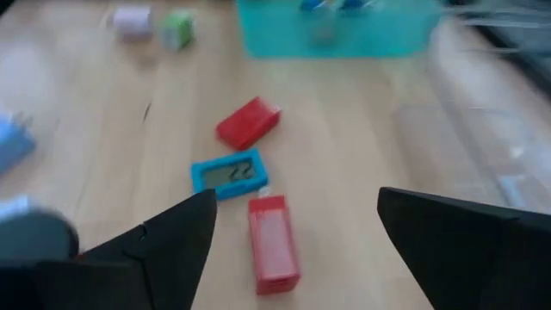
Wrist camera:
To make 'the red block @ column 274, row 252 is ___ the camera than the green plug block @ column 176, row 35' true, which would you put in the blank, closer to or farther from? Closer to
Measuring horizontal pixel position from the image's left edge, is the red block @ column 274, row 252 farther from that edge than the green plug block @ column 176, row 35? Yes
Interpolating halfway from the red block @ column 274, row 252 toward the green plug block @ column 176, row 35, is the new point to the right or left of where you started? Left
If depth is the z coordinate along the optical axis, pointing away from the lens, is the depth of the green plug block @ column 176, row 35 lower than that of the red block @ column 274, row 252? No
